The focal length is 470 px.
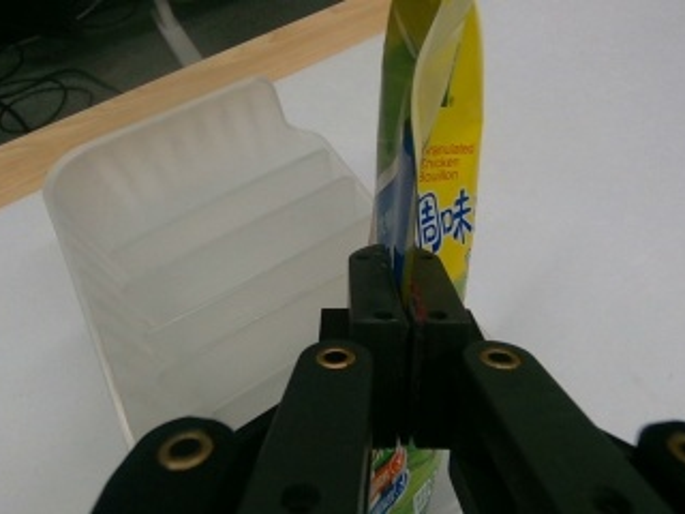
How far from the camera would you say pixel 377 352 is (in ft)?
0.264

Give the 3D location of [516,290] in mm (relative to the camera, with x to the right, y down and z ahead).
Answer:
(103, 20, 275)

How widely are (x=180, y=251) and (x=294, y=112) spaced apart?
0.153 metres

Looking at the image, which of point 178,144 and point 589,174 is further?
point 589,174

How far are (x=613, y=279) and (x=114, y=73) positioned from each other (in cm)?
155.3

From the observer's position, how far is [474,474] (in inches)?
2.77

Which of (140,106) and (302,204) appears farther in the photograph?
(140,106)

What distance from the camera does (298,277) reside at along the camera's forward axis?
28.0 cm

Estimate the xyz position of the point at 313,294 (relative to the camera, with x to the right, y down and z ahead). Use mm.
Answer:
(-17, 22, 276)

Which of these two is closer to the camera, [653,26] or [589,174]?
[589,174]

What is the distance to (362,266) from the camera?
0.104m

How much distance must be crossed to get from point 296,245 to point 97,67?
4.904 ft

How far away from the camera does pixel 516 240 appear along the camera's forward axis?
293 millimetres

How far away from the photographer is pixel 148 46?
1490 mm

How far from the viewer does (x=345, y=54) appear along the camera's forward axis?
1.301 feet

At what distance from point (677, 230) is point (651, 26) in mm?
219

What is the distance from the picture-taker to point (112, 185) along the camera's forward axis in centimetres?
24.2

